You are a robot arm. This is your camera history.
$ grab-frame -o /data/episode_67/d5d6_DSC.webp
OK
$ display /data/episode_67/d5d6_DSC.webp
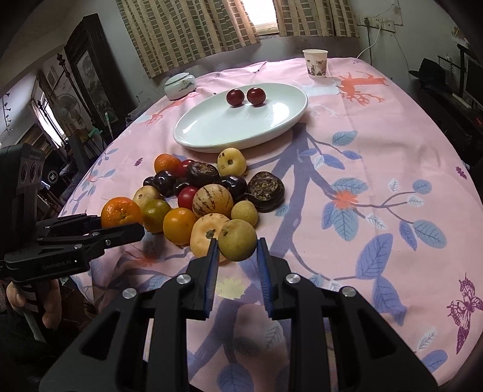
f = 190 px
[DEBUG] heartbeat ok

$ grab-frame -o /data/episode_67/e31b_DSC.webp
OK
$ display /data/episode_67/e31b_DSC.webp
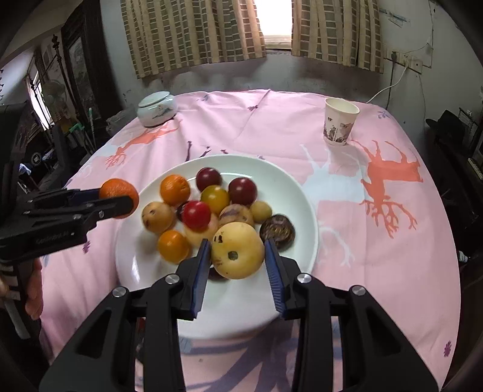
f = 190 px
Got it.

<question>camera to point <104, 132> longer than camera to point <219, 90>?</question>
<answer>Yep.</answer>
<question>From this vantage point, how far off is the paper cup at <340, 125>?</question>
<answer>11.4 inches.</answer>
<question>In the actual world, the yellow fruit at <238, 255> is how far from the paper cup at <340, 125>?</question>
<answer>12.4 inches.</answer>
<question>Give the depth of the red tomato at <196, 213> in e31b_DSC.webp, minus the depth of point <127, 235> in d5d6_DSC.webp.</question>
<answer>1.8 inches.</answer>
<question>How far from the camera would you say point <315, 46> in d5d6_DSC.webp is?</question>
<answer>31.3 inches.</answer>
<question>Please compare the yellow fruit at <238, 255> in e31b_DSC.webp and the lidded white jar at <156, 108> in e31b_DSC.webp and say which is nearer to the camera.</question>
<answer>The yellow fruit.</answer>
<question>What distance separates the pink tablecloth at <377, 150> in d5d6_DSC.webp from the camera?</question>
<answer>7.6 inches.</answer>
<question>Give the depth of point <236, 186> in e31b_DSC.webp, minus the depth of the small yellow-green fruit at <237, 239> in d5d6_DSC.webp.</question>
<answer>4.7 inches.</answer>
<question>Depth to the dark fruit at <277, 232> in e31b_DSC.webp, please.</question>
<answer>7.8 inches.</answer>
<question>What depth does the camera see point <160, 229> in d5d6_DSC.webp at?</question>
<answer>7.9 inches.</answer>
